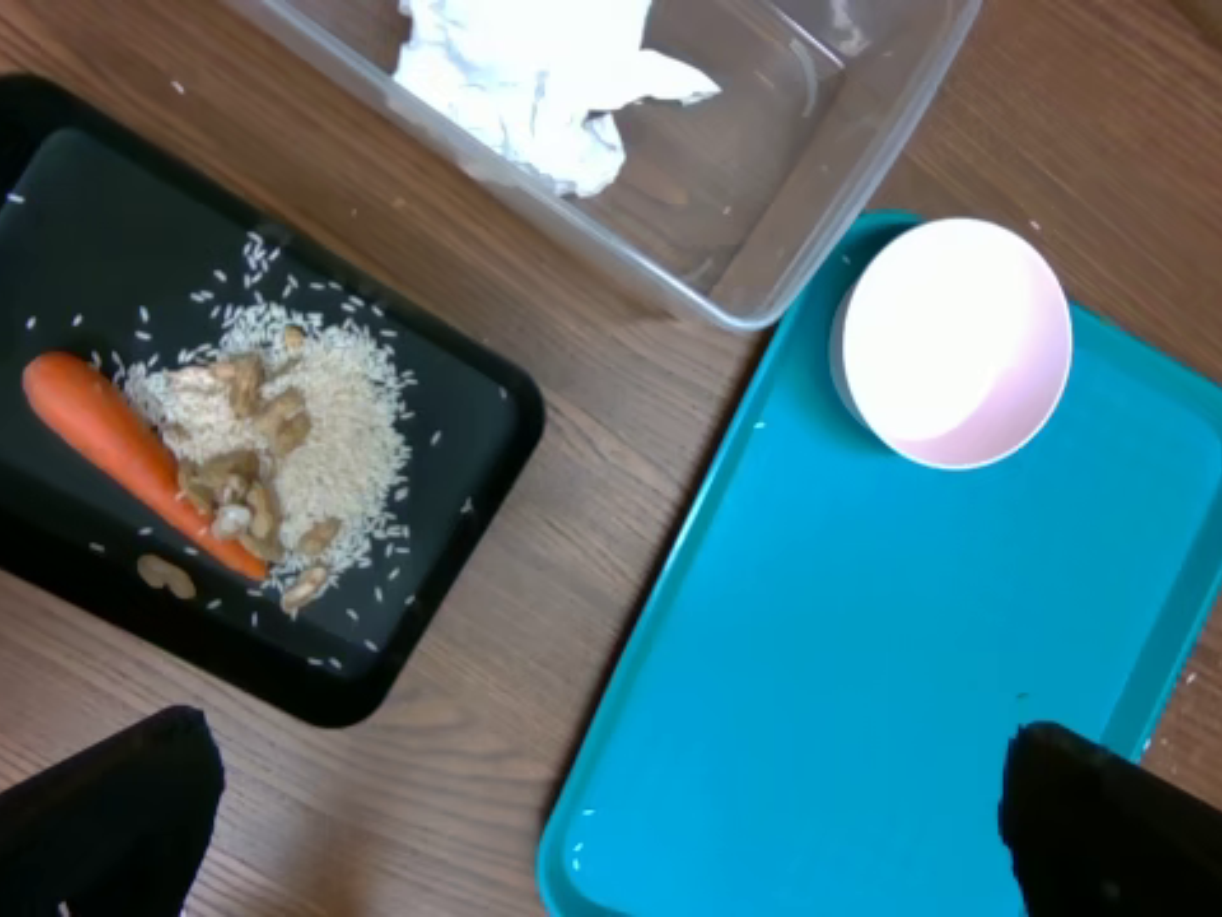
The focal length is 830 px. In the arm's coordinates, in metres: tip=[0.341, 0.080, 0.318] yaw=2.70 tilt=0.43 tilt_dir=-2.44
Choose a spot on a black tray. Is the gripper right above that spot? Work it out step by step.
Black tray: at (59, 225)
Spot straight below the gripper: (493, 488)
Gap right in the picture ≈ -0.195 m
Gap up in the picture ≈ 0.120 m
Picture right, in the arm's axes = (cos(yaw), sin(yaw)) = (cos(2.70), sin(2.70)) = (-0.904, 0.427)
Picture up, in the arm's axes = (-sin(yaw), cos(yaw)) = (-0.427, -0.904)
Move = gap right * picture right + gap up * picture up = -0.195 * (-0.904, 0.427) + 0.120 * (-0.427, -0.904) = (0.125, -0.192) m
Goal = tip + move = (0.341, 0.080) + (0.125, -0.192) = (0.466, -0.112) m
Length of the move = sqrt(0.125^2 + (-0.192)^2) = 0.229 m
Lined up (within 0.02 m)? 0.229 >= 0.02, so no
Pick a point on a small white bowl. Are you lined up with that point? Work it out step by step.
Small white bowl: at (953, 340)
Spot straight below the gripper: (493, 488)
Gap right in the picture ≈ 0.237 m
Gap up in the picture ≈ 0.077 m
Picture right, in the arm's axes = (cos(yaw), sin(yaw)) = (cos(2.70), sin(2.70)) = (-0.904, 0.427)
Picture up, in the arm's axes = (-sin(yaw), cos(yaw)) = (-0.427, -0.904)
Move = gap right * picture right + gap up * picture up = 0.237 * (-0.904, 0.427) + 0.077 * (-0.427, -0.904) = (-0.247, 0.032) m
Goal = tip + move = (0.341, 0.080) + (-0.247, 0.032) = (0.094, 0.112) m
Length of the move = sqrt((-0.247)^2 + 0.032^2) = 0.249 m
Lined up (within 0.02 m)? 0.249 >= 0.02, so no
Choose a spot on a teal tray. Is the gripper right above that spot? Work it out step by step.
Teal tray: at (902, 607)
Spot straight below the gripper: (493, 488)
Gap right in the picture ≈ 0.223 m
Gap up in the picture ≈ -0.068 m
Picture right, in the arm's axes = (cos(yaw), sin(yaw)) = (cos(2.70), sin(2.70)) = (-0.904, 0.427)
Picture up, in the arm's axes = (-sin(yaw), cos(yaw)) = (-0.427, -0.904)
Move = gap right * picture right + gap up * picture up = 0.223 * (-0.904, 0.427) + (-0.068) * (-0.427, -0.904) = (-0.173, 0.157) m
Goal = tip + move = (0.341, 0.080) + (-0.173, 0.157) = (0.168, 0.237) m
Length of the move = sqrt((-0.173)^2 + 0.157^2) = 0.234 m
Lined up (within 0.02 m)? 0.234 >= 0.02, so no
